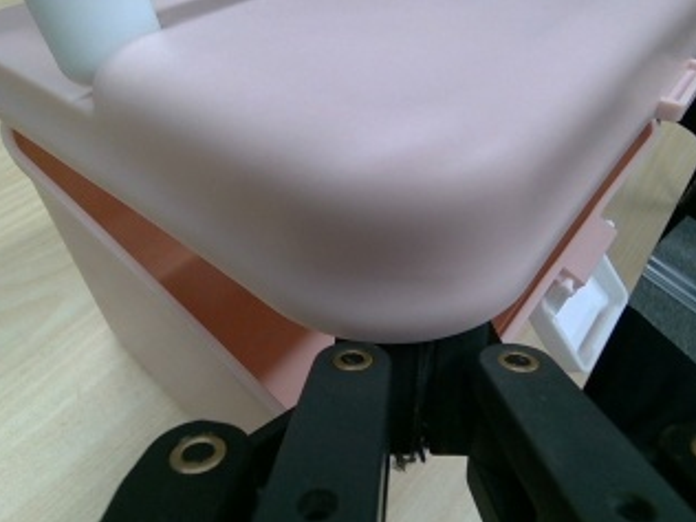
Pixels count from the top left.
The segment joining the surface at (146, 166) and the surface at (349, 481) has a length of 69 millimeters.
The nearer to the camera, of the surface at (316, 419) and the surface at (146, 166), is the surface at (316, 419).
The front-to-back separation from the surface at (62, 327) back to the surface at (650, 186) is 151 millimeters.
A string stretched from the surface at (664, 360) to the surface at (269, 225) would measure 421 millimeters.
The surface at (349, 481) lies at roughly 51 millimeters from the camera.
